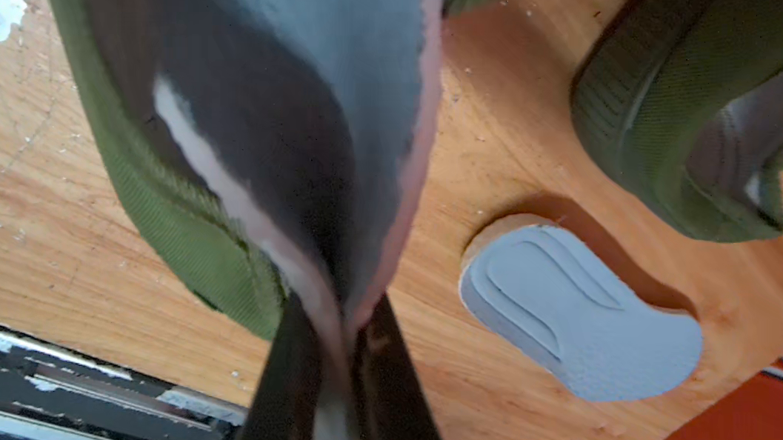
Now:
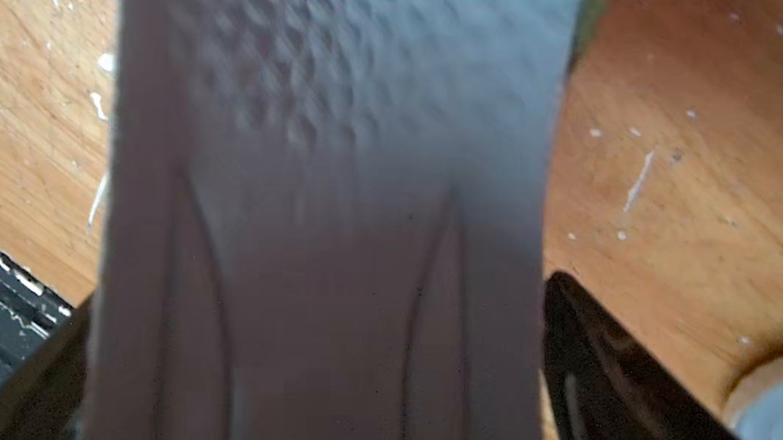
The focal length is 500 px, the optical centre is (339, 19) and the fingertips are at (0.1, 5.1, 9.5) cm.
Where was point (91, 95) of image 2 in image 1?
out of view
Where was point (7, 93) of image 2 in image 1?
out of view
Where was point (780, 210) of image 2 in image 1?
[510, 129]
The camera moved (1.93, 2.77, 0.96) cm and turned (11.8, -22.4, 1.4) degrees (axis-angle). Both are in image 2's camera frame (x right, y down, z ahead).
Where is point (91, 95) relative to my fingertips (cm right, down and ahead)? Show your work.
Match in image 1: out of view, so can't triangulate
Depth ≈ 17.8 cm
Right of the camera ≈ -8.8 cm
Down from the camera ≈ 2.5 cm
From the fingertips = (right, down, depth) - fingertips = (-8.8, 2.5, 17.8) - (0.1, 5.1, 9.5) = (-8.9, -2.6, 8.3) cm
Between the fingers? no
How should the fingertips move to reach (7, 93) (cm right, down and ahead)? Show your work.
Match in image 1: out of view, so can't triangulate
Depth ≈ 18.4 cm
Right of the camera = (x - centre x) · depth / focal length = (7 - 339) · 18.4 / 500 = -12.2 cm
Down from the camera = (y - centre y) · depth / focal length = (93 - 19) · 18.4 / 500 = 2.7 cm
From the fingertips = (right, down, depth) - fingertips = (-12.2, 2.7, 18.4) - (0.1, 5.1, 9.5) = (-12.3, -2.4, 8.9) cm
Between the fingers? no
